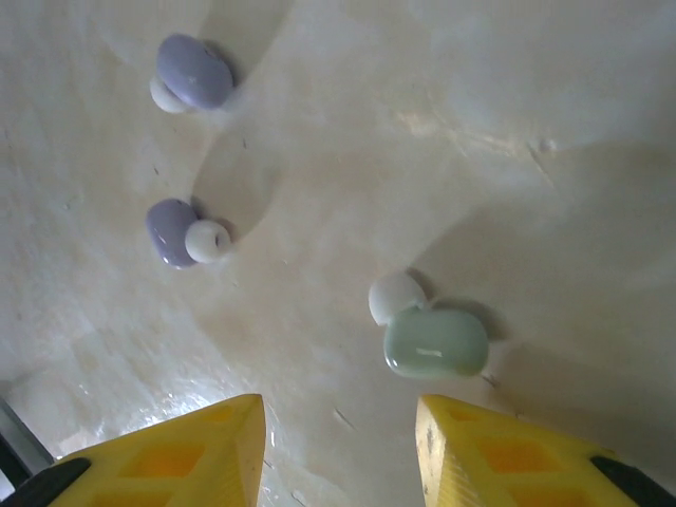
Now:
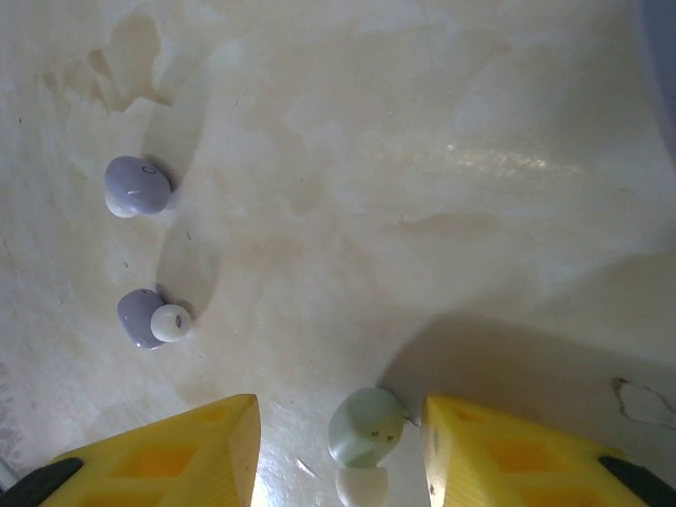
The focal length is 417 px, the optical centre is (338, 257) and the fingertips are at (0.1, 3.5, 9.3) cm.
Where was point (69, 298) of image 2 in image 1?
[78, 203]
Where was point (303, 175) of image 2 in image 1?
[416, 81]
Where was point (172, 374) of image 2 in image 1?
[193, 301]
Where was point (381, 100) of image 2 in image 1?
out of view
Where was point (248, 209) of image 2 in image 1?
[330, 118]
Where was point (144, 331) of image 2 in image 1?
[176, 245]
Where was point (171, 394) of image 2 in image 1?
[188, 323]
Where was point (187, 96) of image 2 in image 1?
out of view
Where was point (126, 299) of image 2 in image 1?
[157, 208]
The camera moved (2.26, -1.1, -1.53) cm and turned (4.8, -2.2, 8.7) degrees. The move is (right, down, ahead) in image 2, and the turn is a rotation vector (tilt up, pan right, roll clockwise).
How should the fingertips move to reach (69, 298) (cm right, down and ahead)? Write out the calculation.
In image 1: (78, 203)
Lens distortion: small
Corrected for the turn = (78, 203) rotated by (-4.8, 2.2, -8.7) degrees = (98, 277)
Disparity in x = 98 - 69 = 29 px
Pixels from centre = 98 - 338 = -240 px
Depth = (focal length * move right - pixels from centre * move ahead) / disparity = (417 * 2.26 - (-240) * (-1.53)) / 29 = (942.42 - 367.2) / 29 = 575.22 / 29 = 19.8 cm
Right of the camera = (x - centre x) * depth / focal length = (69 - 338) * 19.8 / 417 = -12.8 cm
Down from the camera = (y - centre y) * depth / focal length = (298 - 257) * 19.8 / 417 = 1.9 cm
Offset = (right, down, depth) - fingertips = (-12.8, 1.9, 19.8) - (0.1, 3.5, 9.3) = (-12.9, -1.6, 10.5) cm
Would closing now pinch that exact spot? no
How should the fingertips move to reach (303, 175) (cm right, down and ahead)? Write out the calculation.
In image 1: (416, 81)
Lens distortion: small
Corrected for the turn = (416, 81) rotated by (-4.8, 2.2, -8.7) degrees = (406, 109)
Disparity in x = 406 - 303 = 103 px
Pixels from centre = 406 - 338 = 68 px
Depth = (focal length * move right - pixels from centre * move ahead) / disparity = (417 * 2.26 - 68 * (-1.53)) / 103 = (942.42 - (-104.04)) / 103 = 1046.46 / 103 = 10.2 cm
Right of the camera = (x - centre x) * depth / focal length = (303 - 338) * 10.2 / 417 = -0.9 cm
Down from the camera = (y - centre y) * depth / focal length = (175 - 257) * 10.2 / 417 = -2.0 cm
Offset = (right, down, depth) - fingertips = (-0.9, -2.0, 10.2) - (0.1, 3.5, 9.3) = (-1.0, -5.5, 0.9) cm
Would closing now pinch that exact spot? no
